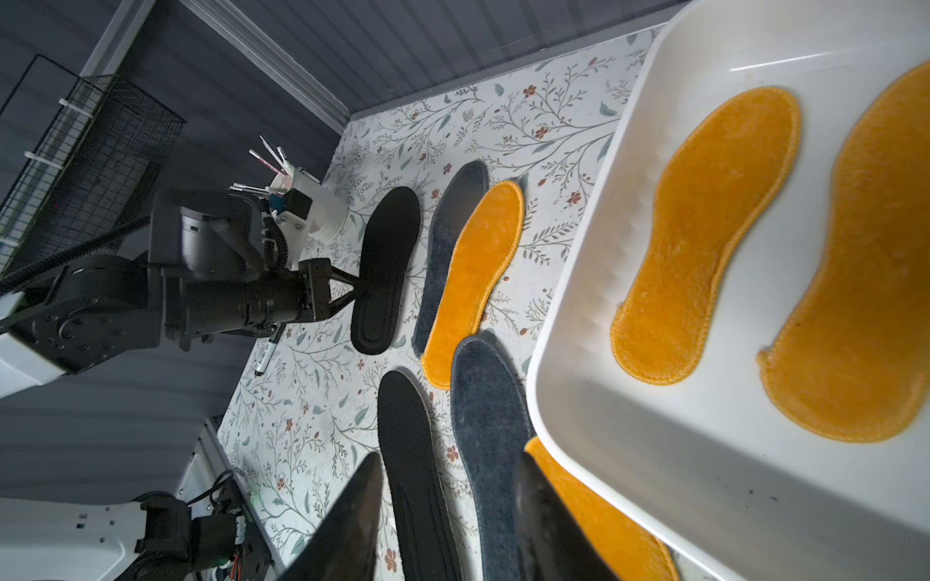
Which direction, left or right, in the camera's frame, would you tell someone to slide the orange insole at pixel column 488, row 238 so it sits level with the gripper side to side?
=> left
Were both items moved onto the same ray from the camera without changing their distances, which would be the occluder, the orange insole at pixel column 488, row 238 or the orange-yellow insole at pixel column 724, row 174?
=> the orange-yellow insole
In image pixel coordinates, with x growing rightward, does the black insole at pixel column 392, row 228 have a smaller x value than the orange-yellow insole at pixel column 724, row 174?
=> yes
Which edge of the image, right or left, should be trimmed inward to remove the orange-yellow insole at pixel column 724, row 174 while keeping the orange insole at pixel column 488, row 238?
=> right
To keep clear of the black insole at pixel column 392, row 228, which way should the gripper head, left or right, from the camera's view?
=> right
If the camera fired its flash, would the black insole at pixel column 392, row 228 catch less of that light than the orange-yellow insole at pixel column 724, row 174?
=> yes
